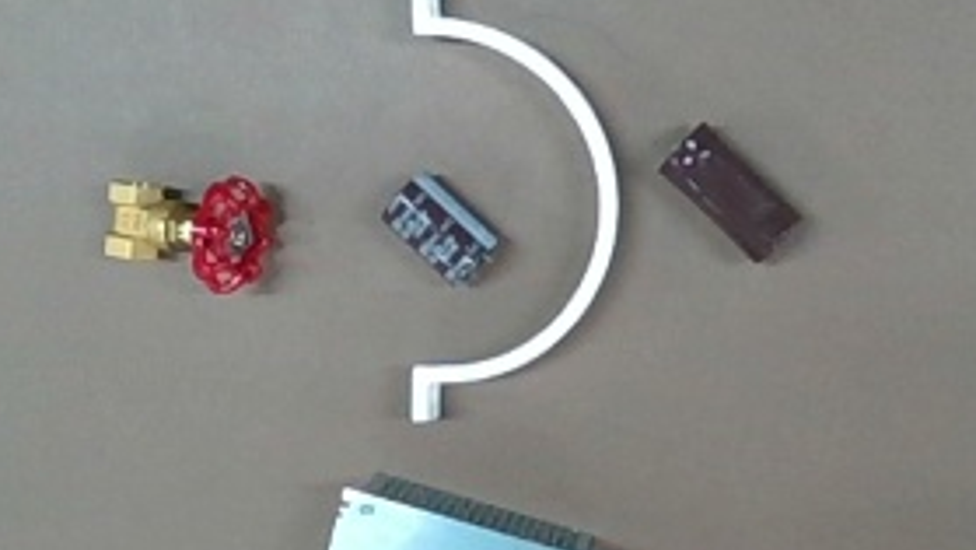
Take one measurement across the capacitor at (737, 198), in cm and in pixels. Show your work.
True size ~ 6.6 cm
Edges: (677, 141), (786, 245)
Size in pixels = sqrt((786 - 677)**2 + (245 - 141)**2) = 151 px
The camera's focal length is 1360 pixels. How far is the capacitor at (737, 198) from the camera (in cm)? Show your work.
Distance = focal length * true size / size in pixels = 1360 * 6.6 / 151 = 59.4 cm
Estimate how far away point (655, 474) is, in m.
0.641
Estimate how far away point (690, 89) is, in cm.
61.1
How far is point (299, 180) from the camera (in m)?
0.630
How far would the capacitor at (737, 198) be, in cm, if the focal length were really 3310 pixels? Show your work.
Distance = focal length * true size / size in pixels = 3310 * 6.6 / 151 = 144.7 cm
